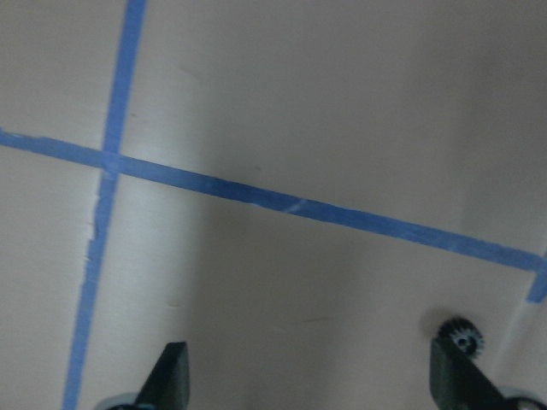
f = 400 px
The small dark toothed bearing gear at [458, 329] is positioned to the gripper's right.
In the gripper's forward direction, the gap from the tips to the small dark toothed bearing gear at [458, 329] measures 4.9 cm.
